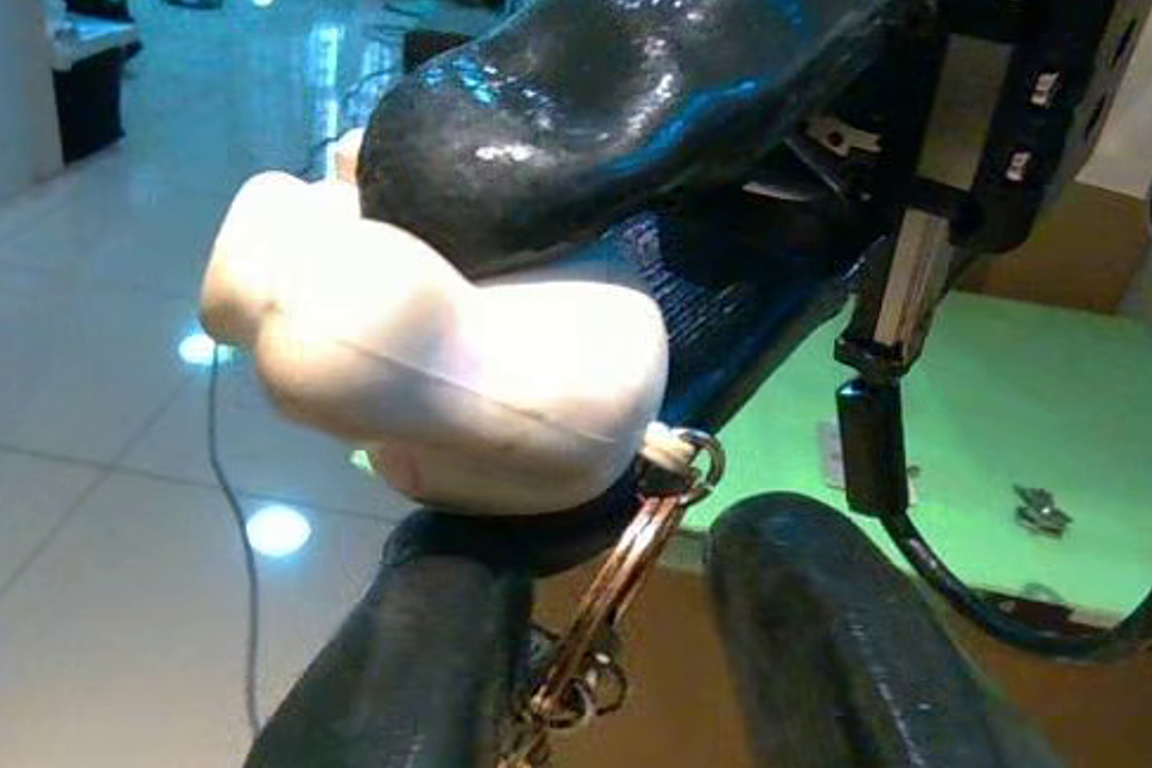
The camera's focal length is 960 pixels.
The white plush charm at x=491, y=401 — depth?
Maybe 7cm.
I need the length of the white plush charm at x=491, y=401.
Probably 4cm.
